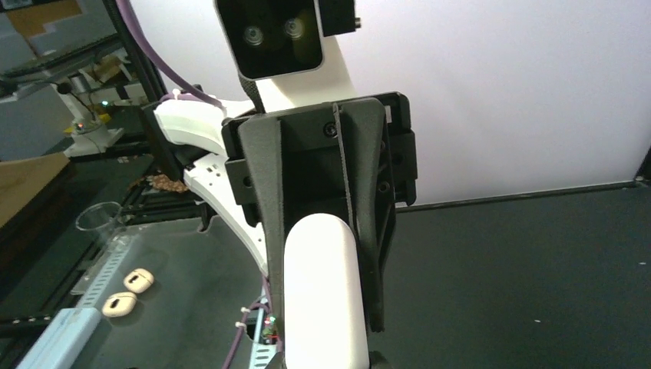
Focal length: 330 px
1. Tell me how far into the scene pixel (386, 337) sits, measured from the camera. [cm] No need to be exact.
51 centimetres
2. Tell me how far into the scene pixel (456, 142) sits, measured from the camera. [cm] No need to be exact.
71 centimetres
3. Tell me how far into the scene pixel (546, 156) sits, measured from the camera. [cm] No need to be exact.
73 centimetres
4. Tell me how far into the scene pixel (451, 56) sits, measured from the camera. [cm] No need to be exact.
60 centimetres
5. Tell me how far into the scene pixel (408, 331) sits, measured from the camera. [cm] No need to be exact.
51 centimetres
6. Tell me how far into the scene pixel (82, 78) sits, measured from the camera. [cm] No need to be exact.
73 centimetres
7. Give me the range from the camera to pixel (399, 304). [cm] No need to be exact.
55 centimetres
